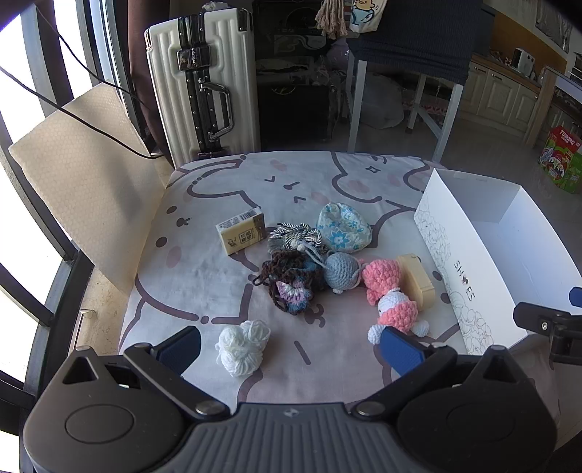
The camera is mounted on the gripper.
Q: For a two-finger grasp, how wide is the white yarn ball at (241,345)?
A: 5.5 centimeters.
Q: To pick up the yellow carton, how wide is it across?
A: 7.5 centimeters.
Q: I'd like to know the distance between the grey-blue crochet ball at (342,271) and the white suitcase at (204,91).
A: 48.8 centimeters.
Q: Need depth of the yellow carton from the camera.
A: 41.3 centimeters.
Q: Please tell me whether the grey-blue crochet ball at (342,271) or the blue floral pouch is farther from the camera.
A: The blue floral pouch.
